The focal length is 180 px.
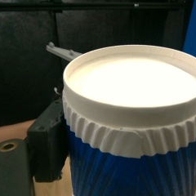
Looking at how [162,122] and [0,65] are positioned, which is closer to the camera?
[162,122]

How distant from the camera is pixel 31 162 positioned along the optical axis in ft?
0.23

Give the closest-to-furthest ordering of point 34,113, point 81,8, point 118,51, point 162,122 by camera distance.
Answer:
point 162,122 < point 118,51 < point 81,8 < point 34,113

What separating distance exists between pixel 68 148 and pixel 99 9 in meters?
1.17

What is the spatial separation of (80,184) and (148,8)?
1343mm

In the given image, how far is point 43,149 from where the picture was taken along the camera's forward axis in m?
0.07

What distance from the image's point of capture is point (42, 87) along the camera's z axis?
1.24m

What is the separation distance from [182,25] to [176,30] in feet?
0.21

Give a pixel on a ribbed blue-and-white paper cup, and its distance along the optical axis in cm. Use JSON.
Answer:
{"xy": [137, 122], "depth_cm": 5.5}

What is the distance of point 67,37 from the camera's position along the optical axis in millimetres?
1183

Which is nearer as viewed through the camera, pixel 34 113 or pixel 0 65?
pixel 0 65

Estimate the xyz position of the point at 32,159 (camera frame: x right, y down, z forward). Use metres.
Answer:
(-0.024, 0.023, 0.070)

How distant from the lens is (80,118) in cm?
6.2

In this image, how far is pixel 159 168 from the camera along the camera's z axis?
2.31 inches

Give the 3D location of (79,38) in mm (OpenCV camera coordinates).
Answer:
(-119, -395, 1203)

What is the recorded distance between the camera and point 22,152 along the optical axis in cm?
6.5

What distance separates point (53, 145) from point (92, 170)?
0.02 metres

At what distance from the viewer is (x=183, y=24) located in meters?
1.36
